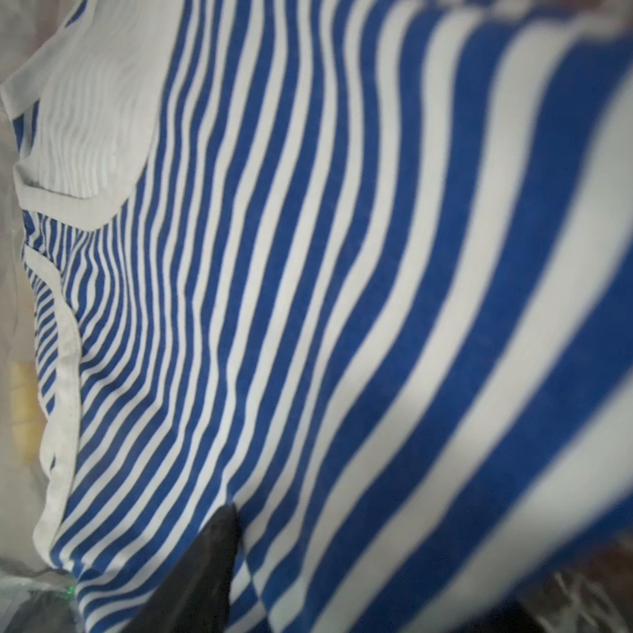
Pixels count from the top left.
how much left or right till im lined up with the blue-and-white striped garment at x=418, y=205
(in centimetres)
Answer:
1.4 cm to the right, roughly.
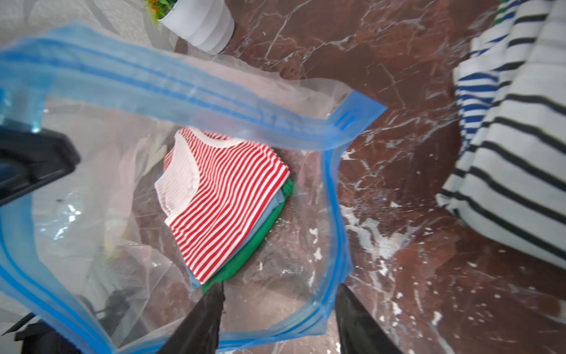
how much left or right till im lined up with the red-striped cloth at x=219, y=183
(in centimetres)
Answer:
8.9 cm to the left, roughly.
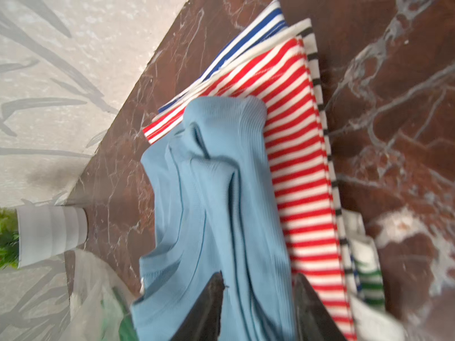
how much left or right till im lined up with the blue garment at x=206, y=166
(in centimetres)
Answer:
4.0 cm to the left, roughly.
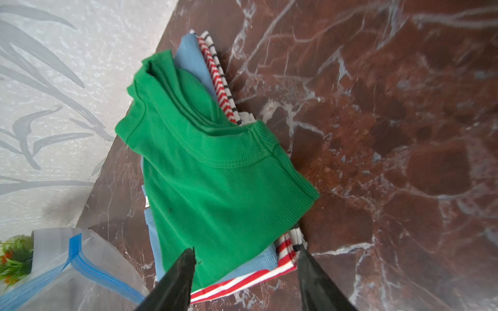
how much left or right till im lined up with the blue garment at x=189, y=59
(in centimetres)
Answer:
7.1 cm to the left, roughly.
